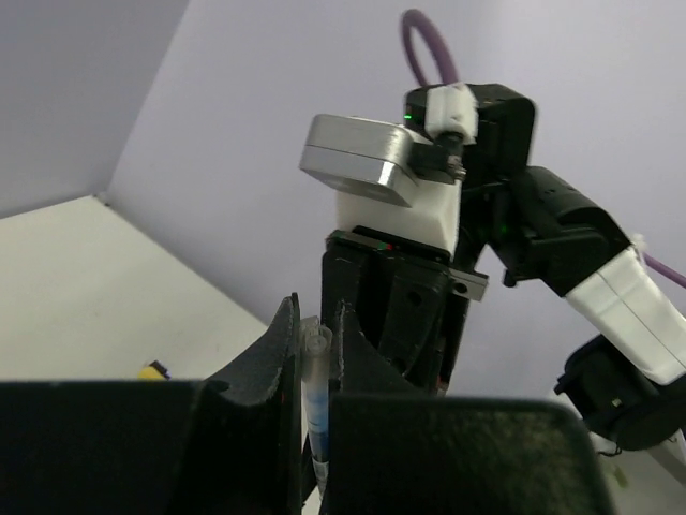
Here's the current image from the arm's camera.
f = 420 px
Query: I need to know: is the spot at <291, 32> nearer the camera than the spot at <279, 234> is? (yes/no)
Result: yes
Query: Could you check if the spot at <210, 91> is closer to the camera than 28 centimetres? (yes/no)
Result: no
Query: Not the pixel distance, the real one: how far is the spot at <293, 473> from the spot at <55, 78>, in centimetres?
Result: About 66.3 centimetres apart.
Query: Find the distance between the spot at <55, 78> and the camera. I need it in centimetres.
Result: I'd say 54.5 centimetres.
